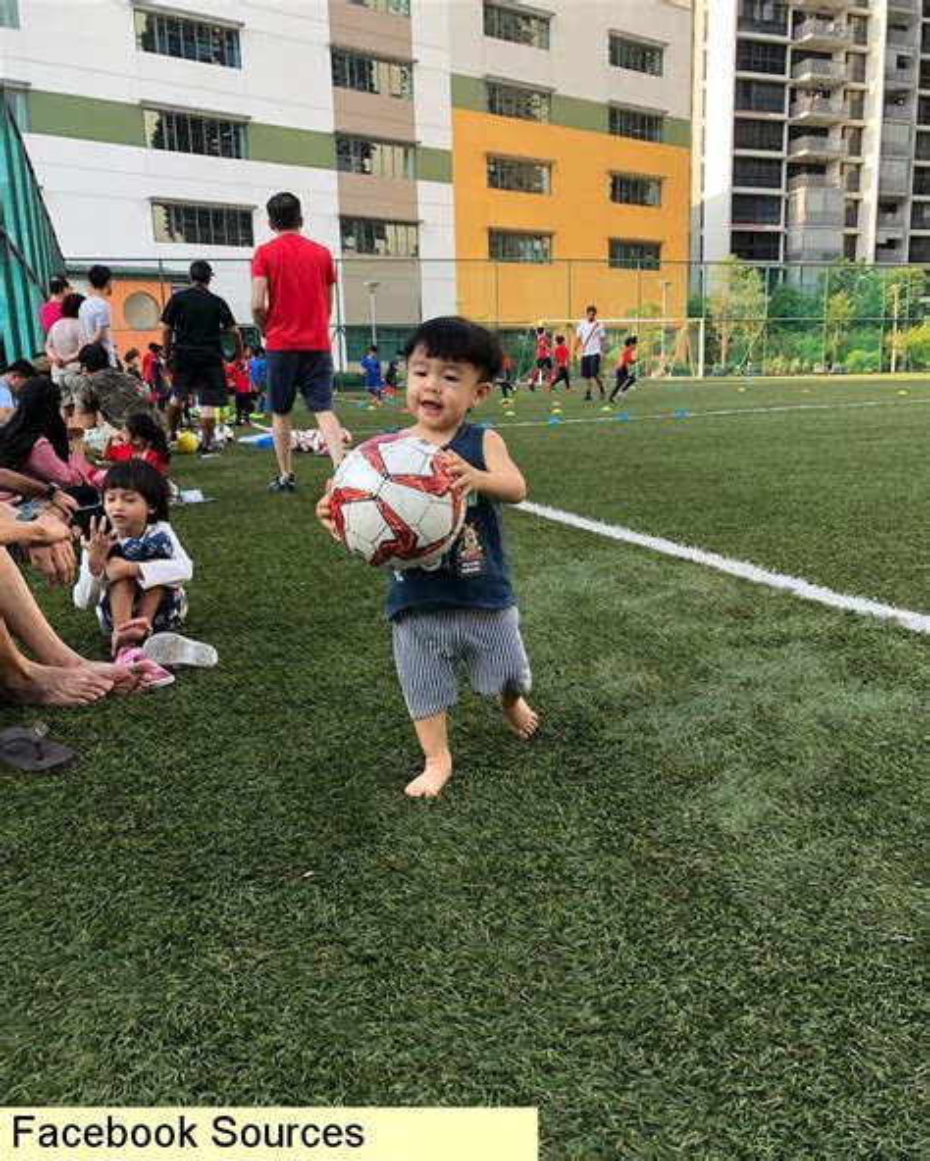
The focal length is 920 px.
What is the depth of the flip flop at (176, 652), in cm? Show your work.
Edges: (142, 650), (217, 650)
Physical span ~ 24.0 cm
Span in the image = 217 - 142 = 75 px
Depth = focal length * physical span / span in the image = 920 * 24.0 / 75 = 294.4 cm
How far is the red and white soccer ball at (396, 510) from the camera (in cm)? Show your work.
Edges: (327, 501), (465, 501)
Physical span ~ 30.5 cm
Span in the image = 465 - 327 = 138 px
Depth = focal length * physical span / span in the image = 920 * 30.5 / 138 = 203.3 cm
